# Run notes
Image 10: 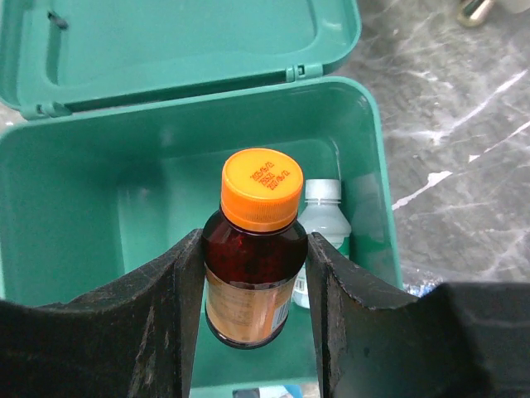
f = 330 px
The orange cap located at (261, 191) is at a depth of 10.5 centimeters.
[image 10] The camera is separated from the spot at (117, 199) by 29.6 centimeters.
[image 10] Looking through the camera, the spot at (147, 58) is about 20.4 centimeters away.
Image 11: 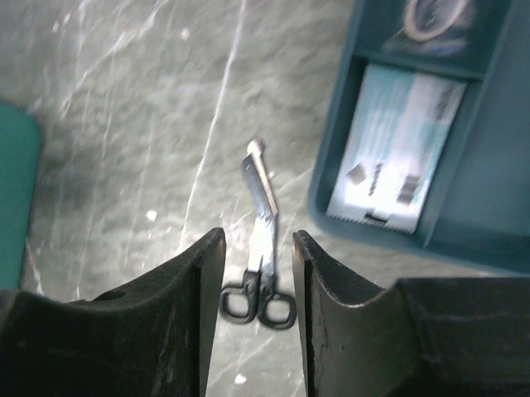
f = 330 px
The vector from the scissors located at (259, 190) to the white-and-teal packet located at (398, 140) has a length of 9.8 centimeters.
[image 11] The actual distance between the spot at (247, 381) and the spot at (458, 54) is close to 28.7 centimeters.
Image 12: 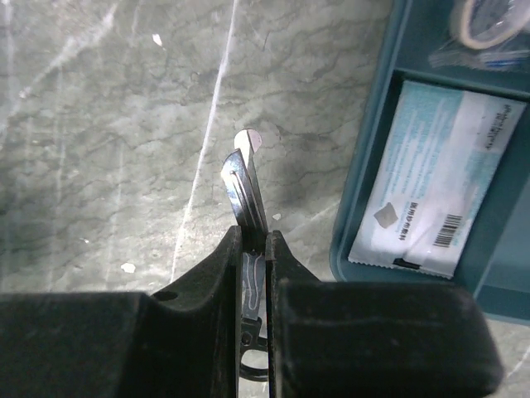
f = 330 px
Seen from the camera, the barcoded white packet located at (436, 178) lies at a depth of 16.4 centimeters.
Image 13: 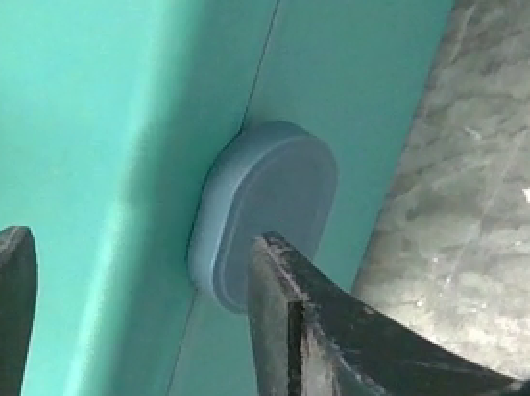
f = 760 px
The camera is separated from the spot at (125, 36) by 15.5 centimeters.
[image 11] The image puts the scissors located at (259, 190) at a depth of 23.1 centimeters.
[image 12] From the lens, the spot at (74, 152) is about 17.7 centimeters away.
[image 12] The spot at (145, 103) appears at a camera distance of 16.6 centimeters.
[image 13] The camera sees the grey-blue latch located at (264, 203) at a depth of 17.8 centimeters.
